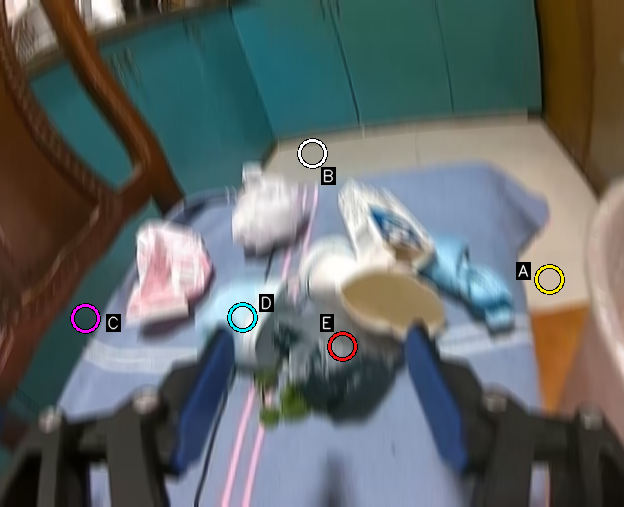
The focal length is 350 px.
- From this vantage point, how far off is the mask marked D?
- 23.2 cm
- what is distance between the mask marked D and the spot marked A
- 77.7 cm
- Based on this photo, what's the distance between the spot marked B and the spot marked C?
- 131.6 cm
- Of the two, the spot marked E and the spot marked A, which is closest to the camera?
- the spot marked E
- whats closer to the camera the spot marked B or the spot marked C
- the spot marked C
